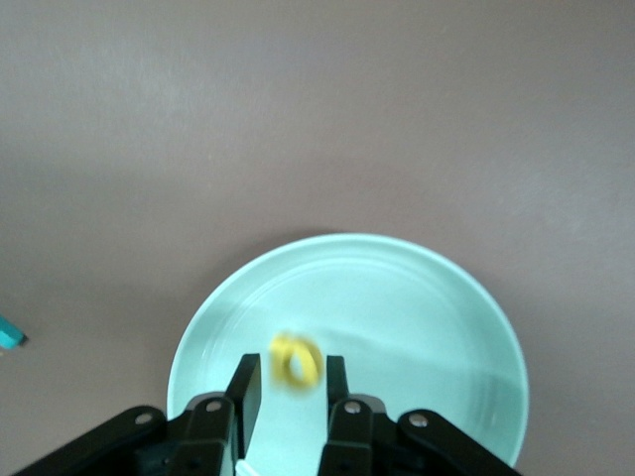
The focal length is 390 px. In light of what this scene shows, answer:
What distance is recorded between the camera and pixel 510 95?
0.712 ft

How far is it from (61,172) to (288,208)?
0.133 meters

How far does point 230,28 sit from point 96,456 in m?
0.208

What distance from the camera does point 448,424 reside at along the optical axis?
0.108 m

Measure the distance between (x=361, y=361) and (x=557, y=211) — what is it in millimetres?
146

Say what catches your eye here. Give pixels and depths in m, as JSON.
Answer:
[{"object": "green plate", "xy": [417, 317], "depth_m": 0.223}]

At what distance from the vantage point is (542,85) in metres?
0.217

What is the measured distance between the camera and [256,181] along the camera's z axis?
0.222 meters

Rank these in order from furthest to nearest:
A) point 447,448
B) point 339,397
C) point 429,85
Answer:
1. point 429,85
2. point 339,397
3. point 447,448

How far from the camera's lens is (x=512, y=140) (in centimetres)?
22.0

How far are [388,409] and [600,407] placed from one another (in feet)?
0.442

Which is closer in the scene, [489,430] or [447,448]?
[447,448]

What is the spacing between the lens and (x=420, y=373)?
228 mm

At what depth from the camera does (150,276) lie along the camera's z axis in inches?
8.96

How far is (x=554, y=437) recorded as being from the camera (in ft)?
0.789

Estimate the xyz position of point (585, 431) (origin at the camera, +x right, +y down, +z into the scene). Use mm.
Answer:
(168, 122, 240)

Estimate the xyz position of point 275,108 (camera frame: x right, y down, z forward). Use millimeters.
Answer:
(-25, -74, 217)

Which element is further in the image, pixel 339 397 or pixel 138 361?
pixel 138 361
